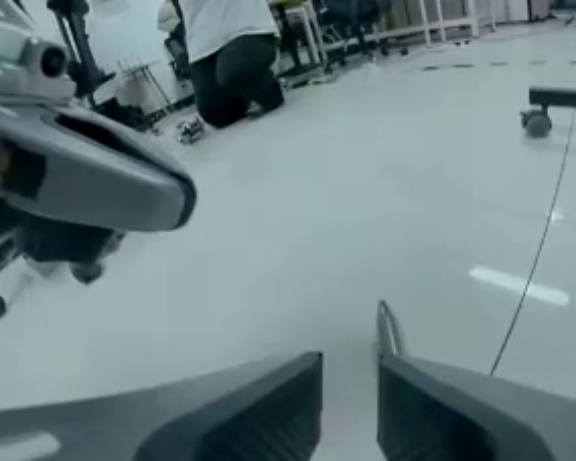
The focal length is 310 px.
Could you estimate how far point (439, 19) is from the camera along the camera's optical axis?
6.994ft

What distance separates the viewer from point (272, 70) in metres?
1.35

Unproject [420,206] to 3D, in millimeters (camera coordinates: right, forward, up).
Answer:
(201, 435, 36)

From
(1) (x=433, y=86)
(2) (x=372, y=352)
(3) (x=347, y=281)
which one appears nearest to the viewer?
(2) (x=372, y=352)

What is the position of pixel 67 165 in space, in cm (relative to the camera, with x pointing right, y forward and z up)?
(-8.1, 10.3, 2.2)

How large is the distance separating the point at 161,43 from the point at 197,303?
4.53 metres

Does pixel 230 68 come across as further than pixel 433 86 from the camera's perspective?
Yes

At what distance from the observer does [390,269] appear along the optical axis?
1.174 feet

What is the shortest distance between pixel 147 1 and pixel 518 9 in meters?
4.80

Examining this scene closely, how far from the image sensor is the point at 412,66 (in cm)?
148.0

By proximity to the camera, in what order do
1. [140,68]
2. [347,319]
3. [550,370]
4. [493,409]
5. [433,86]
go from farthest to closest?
[140,68] → [433,86] → [347,319] → [550,370] → [493,409]

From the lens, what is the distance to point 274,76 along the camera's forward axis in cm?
140.2

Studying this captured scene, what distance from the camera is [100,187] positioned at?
111 millimetres

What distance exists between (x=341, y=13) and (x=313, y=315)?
7.019ft

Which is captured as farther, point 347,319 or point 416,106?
point 416,106

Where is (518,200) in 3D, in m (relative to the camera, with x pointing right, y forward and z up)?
(0.325, 0.357, 0.040)

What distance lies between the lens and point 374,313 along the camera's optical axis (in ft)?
1.03

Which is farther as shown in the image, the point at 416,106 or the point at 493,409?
the point at 416,106

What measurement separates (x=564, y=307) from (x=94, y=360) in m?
0.60

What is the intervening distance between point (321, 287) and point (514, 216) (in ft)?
0.90

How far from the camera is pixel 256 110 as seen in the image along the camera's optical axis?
1.58m

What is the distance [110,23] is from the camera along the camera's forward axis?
10.948 feet

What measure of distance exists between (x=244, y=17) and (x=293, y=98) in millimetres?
518
